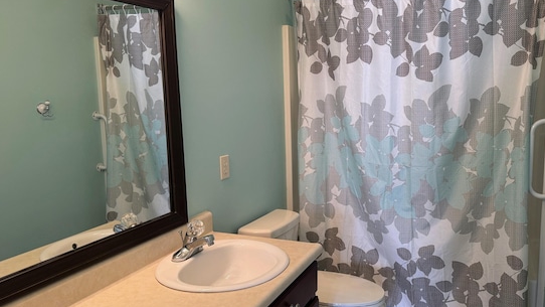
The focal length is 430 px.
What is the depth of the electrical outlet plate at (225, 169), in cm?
200.3
